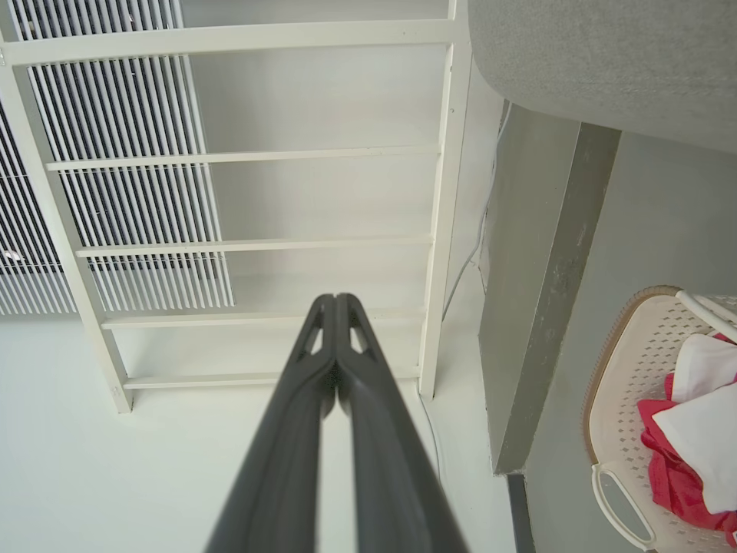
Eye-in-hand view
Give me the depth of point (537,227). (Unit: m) Somewhere near 0.795 m.
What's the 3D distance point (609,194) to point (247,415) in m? Estimated: 0.998 m.
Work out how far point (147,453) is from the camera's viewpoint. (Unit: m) Close to 0.989 m.
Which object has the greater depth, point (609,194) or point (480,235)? I'd go with point (480,235).
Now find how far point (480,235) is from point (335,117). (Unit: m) Around 0.516 m.
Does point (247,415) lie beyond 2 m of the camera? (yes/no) No
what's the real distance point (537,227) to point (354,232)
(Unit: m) I'd say 0.500 m.
